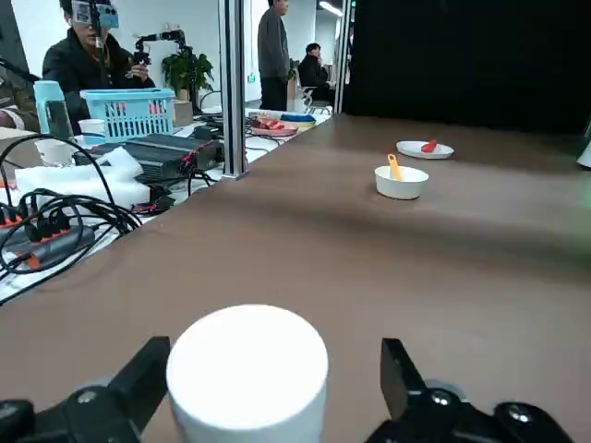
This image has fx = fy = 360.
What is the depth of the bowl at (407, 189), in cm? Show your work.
Physical size ≈ 10.2 cm
Edge pixels: (376, 180), (423, 185)
Apparent size = sqrt((423 - 376)^2 + (185 - 180)^2) = 47 px
Depth = focal length * physical size / apparent size = 360 * 10.2 / 47 = 78.1 cm
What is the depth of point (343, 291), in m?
0.473
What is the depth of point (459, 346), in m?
0.387
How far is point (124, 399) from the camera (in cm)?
10.6
